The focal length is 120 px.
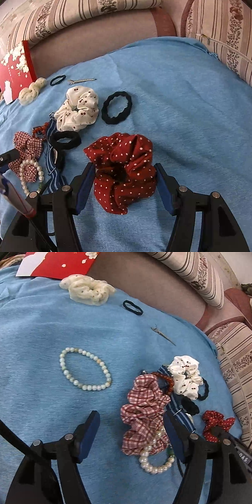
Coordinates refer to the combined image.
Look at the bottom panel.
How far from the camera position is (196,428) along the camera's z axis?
0.183 meters

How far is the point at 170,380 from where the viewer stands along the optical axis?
174mm

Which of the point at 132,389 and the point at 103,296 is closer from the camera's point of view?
the point at 132,389

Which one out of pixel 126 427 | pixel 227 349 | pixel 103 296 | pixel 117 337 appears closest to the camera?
pixel 126 427

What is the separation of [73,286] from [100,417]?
0.752ft

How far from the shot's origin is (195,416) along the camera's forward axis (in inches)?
7.67

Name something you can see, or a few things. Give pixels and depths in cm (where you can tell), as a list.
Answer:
- red-checked scrunchie (142, 414): 10.9 cm
- blue cloth (26, 349)
- white pearl bracelet (152, 461)
- metal hair clip (162, 335): 27.2 cm
- thin black hair tie (133, 307)
- pale green bead bracelet (84, 372)

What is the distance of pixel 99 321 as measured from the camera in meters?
0.179

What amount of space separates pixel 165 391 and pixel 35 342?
0.635ft

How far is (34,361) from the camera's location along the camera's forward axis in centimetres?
10.2

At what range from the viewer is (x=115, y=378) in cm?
14.5

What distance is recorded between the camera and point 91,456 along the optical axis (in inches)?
3.63

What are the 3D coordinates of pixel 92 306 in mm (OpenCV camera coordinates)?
(-67, -138, 194)

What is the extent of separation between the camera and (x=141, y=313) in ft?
0.850

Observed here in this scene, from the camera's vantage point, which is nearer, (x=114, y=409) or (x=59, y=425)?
(x=59, y=425)

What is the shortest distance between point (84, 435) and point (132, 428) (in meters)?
0.047

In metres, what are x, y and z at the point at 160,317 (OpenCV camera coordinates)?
(0.110, -0.198, 0.342)

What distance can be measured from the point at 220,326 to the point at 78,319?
2.358 ft
